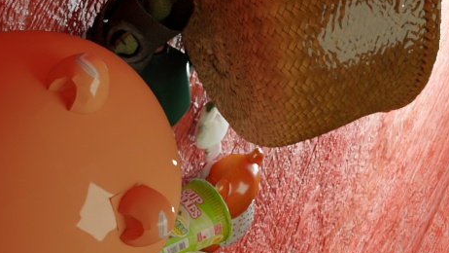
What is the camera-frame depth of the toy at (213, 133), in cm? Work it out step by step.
Edges: (208, 102), (208, 164)
Physical span across the view ≈ 9.0 cm
Span in pixels = 164 − 102 = 62 px
Focal length ≈ 890 px
Distance from the camera = focal length × physical span ÷ span in pixels = 890 × 9.0 ÷ 62 = 129.2 cm
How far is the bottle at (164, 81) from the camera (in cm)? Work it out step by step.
Edges: (153, 54), (187, 111)
Physical span across the view ≈ 8.0 cm
Span in pixels = √((187 − 153)² + (111 − 54)²) = 66 px
Distance from the camera = focal length × physical span ÷ span in pixels = 890 × 8.0 ÷ 66 = 107.9 cm
